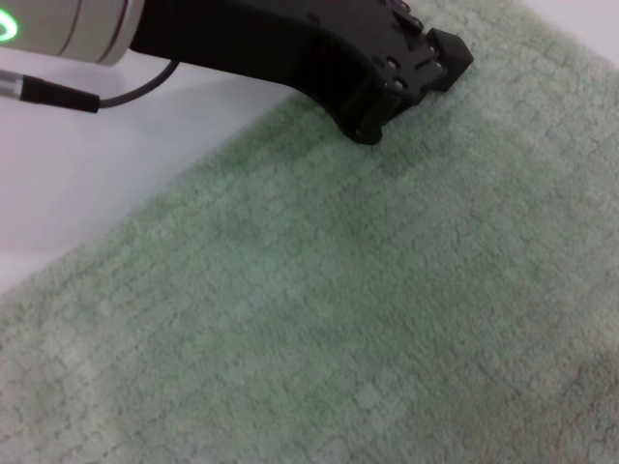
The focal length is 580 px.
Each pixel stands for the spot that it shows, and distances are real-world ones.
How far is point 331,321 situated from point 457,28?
142mm

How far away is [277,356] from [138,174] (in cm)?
9.9

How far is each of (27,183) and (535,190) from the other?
21.0 centimetres

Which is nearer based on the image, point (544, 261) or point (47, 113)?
point (544, 261)

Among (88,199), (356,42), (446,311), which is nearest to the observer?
(356,42)

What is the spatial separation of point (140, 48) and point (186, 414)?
4.87 inches

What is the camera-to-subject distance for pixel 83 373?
21.8 cm

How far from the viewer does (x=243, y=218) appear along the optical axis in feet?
0.78

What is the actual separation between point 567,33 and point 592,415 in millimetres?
158

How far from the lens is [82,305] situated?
0.23 m

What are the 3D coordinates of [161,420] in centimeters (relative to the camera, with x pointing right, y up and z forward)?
(-5.5, -6.6, 20.9)

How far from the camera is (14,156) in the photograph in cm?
25.8

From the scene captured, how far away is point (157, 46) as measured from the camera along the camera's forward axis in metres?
0.17

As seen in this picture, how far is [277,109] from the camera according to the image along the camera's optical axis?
254mm

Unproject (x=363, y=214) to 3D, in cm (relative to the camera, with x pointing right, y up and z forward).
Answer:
(1.9, 0.8, 23.3)

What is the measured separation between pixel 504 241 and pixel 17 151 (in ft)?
0.68

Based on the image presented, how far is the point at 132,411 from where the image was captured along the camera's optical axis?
0.21 m

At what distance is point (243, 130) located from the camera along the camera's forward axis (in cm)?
25.2

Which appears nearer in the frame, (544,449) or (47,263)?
(544,449)

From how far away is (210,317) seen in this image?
222 mm

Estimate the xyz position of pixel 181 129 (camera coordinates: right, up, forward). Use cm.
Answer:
(-5.9, 4.5, 25.6)

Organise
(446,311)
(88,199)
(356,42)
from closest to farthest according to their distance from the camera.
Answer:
(356,42)
(446,311)
(88,199)

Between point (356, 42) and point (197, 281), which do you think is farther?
point (197, 281)
